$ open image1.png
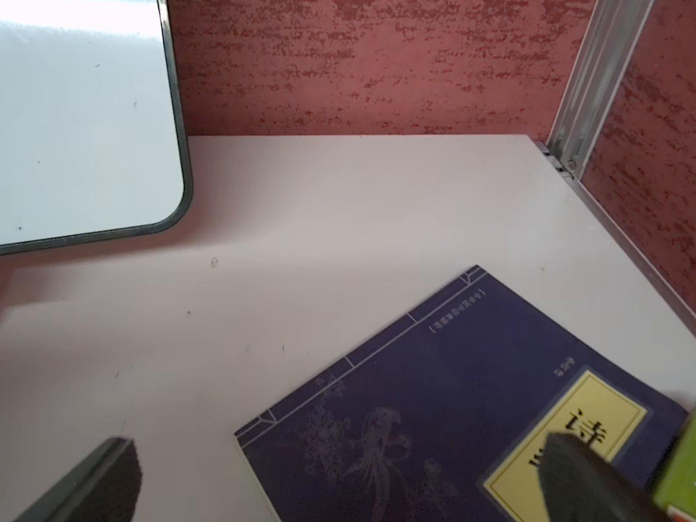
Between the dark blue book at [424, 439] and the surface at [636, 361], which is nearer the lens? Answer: the dark blue book at [424, 439]
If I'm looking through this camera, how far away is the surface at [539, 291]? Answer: about 0.304 m
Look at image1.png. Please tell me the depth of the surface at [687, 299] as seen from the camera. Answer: about 0.374 m
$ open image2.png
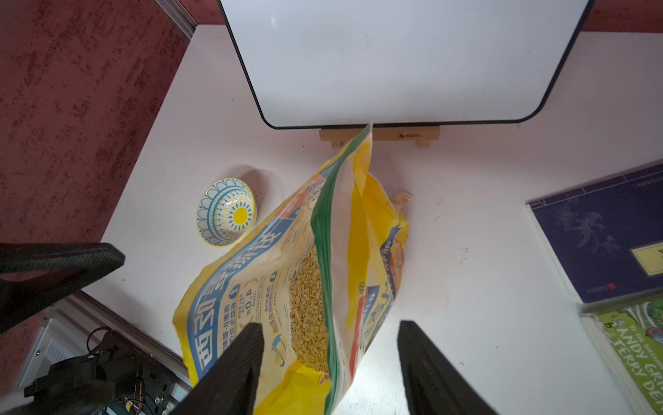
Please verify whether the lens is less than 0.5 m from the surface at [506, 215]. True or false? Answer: true
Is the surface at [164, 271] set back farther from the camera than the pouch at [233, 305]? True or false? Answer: true
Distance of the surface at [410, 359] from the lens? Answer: about 0.080 m
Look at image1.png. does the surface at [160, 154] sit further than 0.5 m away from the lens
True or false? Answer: false
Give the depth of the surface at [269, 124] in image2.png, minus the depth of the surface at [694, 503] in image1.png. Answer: 0.235 m
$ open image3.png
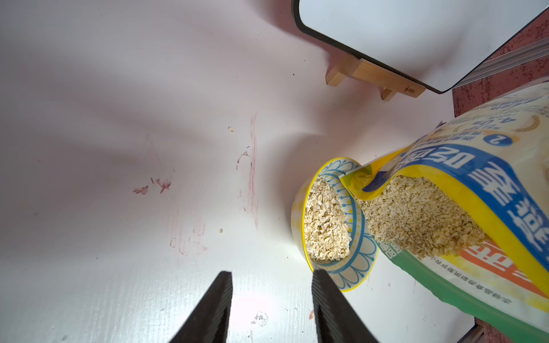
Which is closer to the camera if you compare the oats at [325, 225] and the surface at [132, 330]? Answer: the surface at [132, 330]
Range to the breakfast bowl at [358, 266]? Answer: about 0.197 m
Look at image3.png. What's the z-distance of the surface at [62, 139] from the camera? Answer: about 0.125 m
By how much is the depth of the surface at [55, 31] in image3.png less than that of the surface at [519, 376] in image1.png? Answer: 0.118 m
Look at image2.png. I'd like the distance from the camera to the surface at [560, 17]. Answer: about 0.240 m
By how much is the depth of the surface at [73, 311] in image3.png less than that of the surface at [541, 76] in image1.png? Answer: 0.323 m
